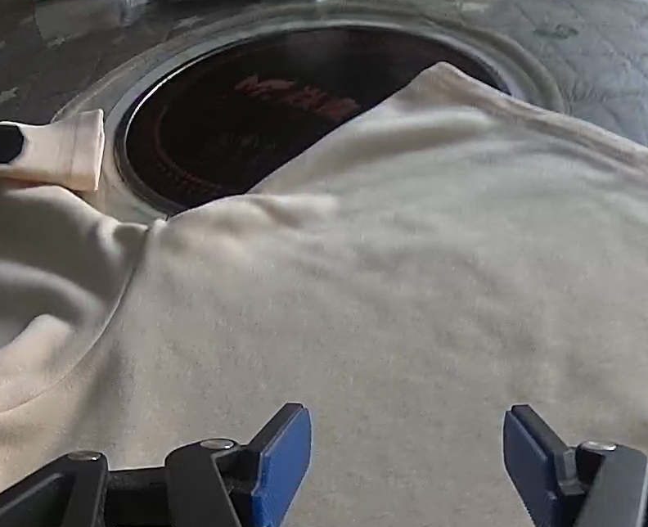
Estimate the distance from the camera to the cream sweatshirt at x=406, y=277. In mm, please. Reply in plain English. I'd estimate 230mm.
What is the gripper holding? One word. Nothing
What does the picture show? An open gripper with blue pads is over a cream garment that partly covers a dark round panel on a grey surface.
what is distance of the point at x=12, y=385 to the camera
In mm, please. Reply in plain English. Somewhere near 198mm.
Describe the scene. A cream-coloured garment is spread across most of the view, with seams and soft wrinkles showing. Behind it is a dark, round panel with faint reddish lettering and a pale rim, set in a grey patterned surface. Two black gripper jaws with blue pads reach in from the bottom corners.
